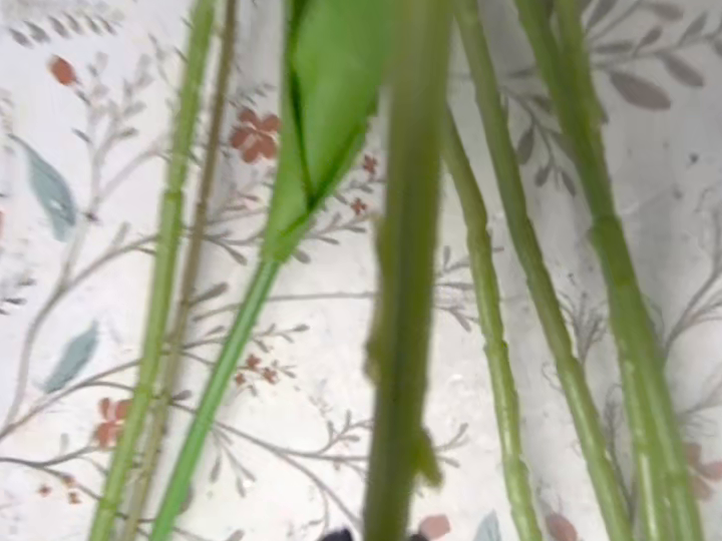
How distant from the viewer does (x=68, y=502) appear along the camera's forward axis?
0.700 ft

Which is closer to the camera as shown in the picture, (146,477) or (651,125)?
(651,125)

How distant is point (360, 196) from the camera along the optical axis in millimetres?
168

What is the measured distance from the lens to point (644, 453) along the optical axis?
0.499 feet

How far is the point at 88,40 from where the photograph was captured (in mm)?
187

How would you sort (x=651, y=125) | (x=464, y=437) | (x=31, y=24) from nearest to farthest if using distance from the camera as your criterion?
1. (x=651, y=125)
2. (x=464, y=437)
3. (x=31, y=24)

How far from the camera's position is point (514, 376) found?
0.16 m

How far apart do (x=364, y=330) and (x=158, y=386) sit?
0.210 ft

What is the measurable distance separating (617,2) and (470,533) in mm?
123

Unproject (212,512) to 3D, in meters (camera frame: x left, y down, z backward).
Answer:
(0.041, 0.062, -0.197)

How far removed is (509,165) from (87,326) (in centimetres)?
12.9

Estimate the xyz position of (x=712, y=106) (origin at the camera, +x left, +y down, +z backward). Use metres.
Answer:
(-0.075, -0.033, -0.139)

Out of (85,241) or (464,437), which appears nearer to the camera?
(464,437)

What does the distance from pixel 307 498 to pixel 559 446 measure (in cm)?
6.7

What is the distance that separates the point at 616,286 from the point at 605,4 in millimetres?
58

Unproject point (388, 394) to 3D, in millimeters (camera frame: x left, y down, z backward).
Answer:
(-3, 12, -74)

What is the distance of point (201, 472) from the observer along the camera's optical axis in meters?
0.20

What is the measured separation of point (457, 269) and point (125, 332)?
98 millimetres

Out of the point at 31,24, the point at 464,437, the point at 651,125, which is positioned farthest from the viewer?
the point at 31,24

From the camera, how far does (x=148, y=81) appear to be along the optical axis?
0.18 meters

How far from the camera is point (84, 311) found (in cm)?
20.1

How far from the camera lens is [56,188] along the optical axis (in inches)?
7.80

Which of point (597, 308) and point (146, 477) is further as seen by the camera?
point (146, 477)
